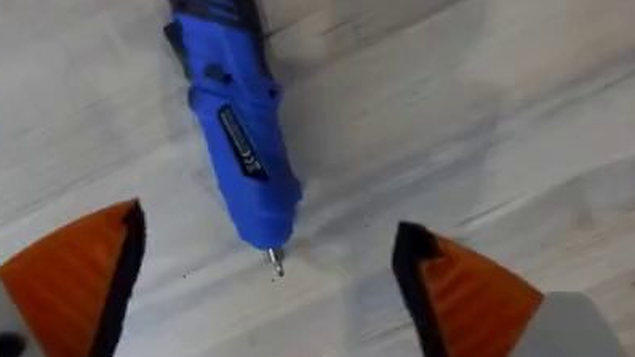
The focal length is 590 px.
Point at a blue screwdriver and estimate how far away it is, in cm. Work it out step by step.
Position in the image: (215, 29)
Edges: (190, 107), (272, 79)
Size in pixels = √((272 − 190)² + (107 − 79)²) = 87 px
Physical size ≈ 5.1 cm
Distance = focal length × physical size ÷ size in pixels = 590 × 5.1 ÷ 87 = 34.6 cm
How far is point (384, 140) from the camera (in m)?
0.39
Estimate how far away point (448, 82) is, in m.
0.38
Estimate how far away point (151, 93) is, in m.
0.38
